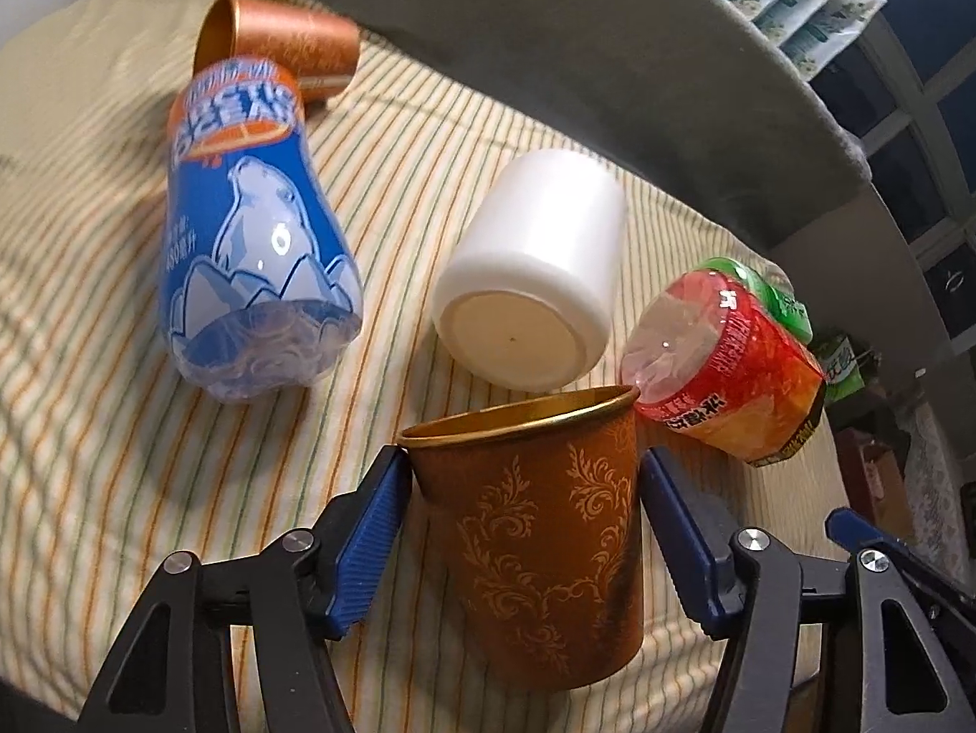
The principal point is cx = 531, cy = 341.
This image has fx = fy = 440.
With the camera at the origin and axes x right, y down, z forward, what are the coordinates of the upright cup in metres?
[0.002, 0.046, 0.096]
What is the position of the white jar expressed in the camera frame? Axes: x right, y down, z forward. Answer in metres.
[0.003, -0.017, 0.146]
